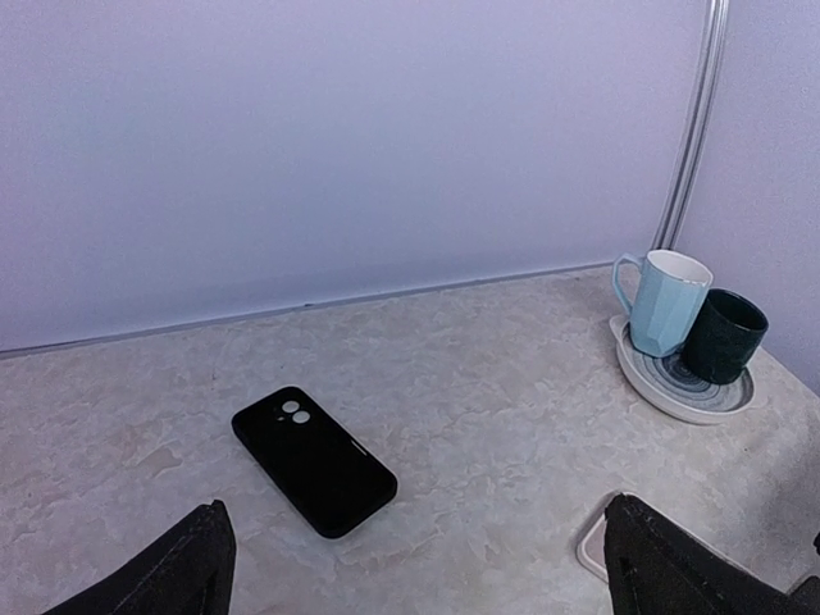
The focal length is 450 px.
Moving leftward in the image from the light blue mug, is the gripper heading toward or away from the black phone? toward
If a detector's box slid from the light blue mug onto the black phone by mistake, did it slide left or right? left
